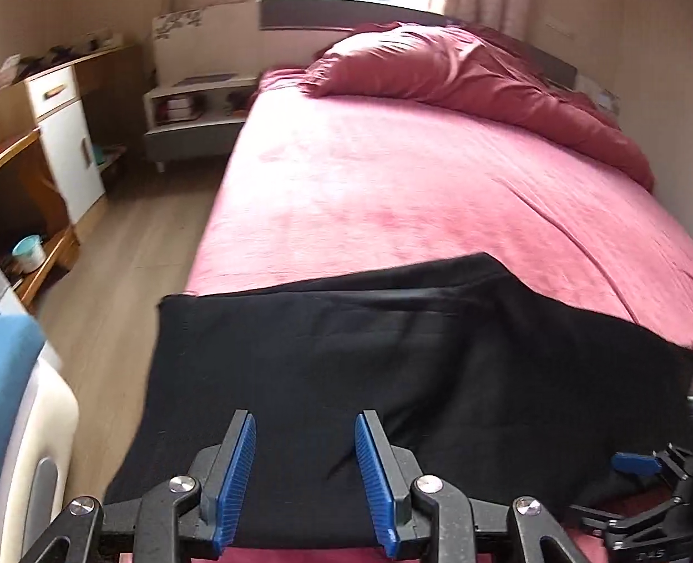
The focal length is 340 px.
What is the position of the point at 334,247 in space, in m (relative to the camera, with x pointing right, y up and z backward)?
(-0.012, 0.036, -0.360)

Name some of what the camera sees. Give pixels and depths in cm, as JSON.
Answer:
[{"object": "low shelf", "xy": [196, 112], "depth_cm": 134.4}, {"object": "pink bed", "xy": [423, 190], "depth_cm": 47.9}, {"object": "white cabinet", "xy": [62, 146], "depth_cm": 82.0}, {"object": "crumpled pink duvet", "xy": [479, 85], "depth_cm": 92.6}]

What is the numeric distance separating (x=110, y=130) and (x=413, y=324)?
1871mm

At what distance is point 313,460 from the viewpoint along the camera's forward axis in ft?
0.619

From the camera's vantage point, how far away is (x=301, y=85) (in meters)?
1.014

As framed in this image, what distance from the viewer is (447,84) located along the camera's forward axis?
3.019 feet

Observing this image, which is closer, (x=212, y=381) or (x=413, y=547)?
(x=413, y=547)

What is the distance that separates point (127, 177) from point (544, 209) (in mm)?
1754

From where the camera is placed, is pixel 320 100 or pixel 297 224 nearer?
pixel 297 224

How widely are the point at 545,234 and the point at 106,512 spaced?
1.783 feet

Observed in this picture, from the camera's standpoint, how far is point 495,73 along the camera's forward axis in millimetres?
955

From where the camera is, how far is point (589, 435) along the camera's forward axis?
0.213 metres

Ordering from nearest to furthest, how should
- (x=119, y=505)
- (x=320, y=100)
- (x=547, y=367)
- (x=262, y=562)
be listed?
(x=119, y=505) < (x=262, y=562) < (x=547, y=367) < (x=320, y=100)

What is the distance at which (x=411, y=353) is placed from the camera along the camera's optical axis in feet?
0.840

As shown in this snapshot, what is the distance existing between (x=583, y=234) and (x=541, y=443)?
1.393 feet

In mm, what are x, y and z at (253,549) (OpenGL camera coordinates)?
(-50, -154, -148)

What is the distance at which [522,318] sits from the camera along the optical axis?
29.1cm

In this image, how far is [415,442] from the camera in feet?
0.676
